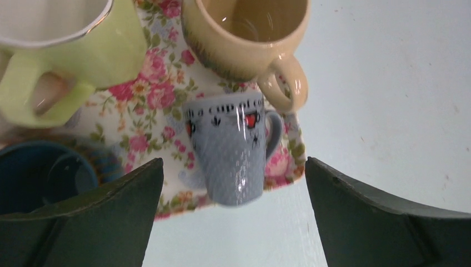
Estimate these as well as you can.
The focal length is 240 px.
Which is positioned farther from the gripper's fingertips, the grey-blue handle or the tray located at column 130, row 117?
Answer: tray
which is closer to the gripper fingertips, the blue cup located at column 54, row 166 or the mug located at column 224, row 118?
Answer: mug
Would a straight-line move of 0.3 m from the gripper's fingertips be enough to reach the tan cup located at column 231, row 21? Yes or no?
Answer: Yes.
